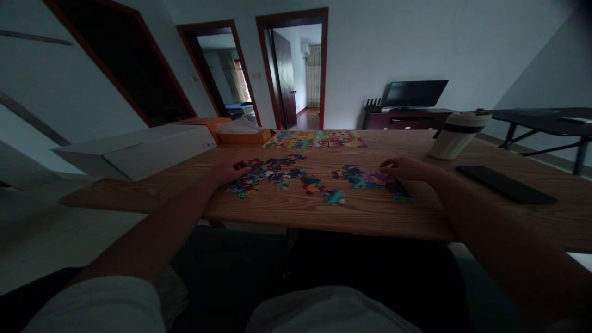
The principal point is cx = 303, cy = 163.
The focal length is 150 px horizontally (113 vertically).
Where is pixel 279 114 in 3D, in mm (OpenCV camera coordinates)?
(-460, -1279, 2868)

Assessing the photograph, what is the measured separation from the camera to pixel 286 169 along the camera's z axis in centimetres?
47.9

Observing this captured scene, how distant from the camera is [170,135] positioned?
521 millimetres

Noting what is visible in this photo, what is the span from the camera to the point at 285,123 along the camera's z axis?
10.405 ft

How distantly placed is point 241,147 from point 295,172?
363 mm

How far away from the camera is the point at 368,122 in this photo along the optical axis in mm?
2493

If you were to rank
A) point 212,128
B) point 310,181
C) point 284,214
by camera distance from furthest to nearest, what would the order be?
point 212,128 > point 310,181 > point 284,214

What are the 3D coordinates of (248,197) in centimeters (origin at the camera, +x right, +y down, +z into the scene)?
(-13.8, 11.2, 36.5)

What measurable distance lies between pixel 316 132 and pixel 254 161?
1.576 ft

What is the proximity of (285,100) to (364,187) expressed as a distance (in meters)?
3.165

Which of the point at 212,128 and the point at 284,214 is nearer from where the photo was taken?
the point at 284,214

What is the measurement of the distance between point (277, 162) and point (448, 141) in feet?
1.872

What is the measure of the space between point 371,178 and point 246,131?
1.901ft

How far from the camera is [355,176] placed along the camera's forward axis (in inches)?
16.87

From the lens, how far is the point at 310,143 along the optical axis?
69.0cm

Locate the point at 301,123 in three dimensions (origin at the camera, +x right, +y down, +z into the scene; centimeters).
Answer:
(-8.5, -200.9, 550.2)

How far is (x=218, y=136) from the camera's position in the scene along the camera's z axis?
730 mm

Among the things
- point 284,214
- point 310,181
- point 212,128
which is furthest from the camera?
point 212,128

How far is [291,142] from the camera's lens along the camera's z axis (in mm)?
720

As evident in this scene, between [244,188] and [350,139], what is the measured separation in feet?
1.913

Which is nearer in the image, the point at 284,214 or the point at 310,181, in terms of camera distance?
the point at 284,214

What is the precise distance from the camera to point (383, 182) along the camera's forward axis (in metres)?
0.400
